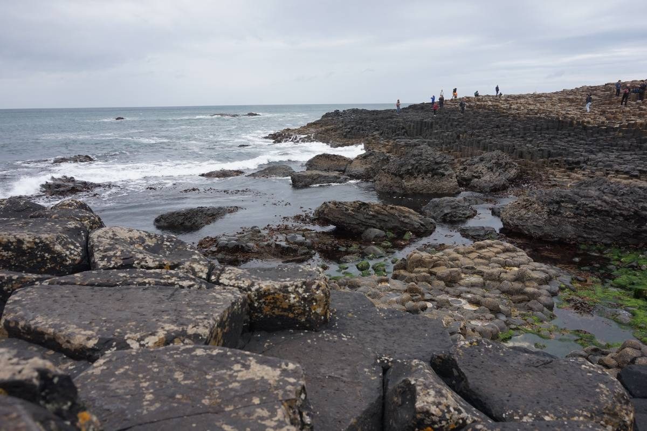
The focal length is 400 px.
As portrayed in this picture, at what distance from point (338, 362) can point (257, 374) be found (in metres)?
1.24

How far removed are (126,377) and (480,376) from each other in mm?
2988

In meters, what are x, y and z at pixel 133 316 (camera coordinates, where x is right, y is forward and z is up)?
(-1.56, 3.32, -0.83)

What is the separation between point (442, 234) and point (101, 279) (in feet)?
41.5

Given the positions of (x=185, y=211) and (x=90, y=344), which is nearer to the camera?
(x=90, y=344)

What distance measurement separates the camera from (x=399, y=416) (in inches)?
126

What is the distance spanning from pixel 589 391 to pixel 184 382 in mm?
3386

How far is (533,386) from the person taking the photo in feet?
11.8

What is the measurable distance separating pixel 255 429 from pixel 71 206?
6.69 metres

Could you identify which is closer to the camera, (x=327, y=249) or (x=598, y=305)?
(x=598, y=305)

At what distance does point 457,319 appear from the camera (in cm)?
787

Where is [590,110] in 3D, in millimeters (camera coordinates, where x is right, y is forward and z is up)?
(27945, 42188, 10998)

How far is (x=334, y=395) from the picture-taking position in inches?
132

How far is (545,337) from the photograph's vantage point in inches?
296

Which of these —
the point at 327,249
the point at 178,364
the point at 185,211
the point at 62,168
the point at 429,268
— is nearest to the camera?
the point at 178,364

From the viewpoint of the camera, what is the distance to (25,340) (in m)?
3.21

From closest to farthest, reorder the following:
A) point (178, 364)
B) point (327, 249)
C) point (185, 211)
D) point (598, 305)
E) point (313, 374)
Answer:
point (178, 364) → point (313, 374) → point (598, 305) → point (327, 249) → point (185, 211)

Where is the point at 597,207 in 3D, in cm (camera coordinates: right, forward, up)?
(868, 1277, 24)

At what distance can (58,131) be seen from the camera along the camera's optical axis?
7094 cm

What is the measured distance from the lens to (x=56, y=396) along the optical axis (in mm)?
1830

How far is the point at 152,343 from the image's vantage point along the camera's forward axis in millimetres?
3033

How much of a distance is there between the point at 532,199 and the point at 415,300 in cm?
774

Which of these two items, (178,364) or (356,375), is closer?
(178,364)
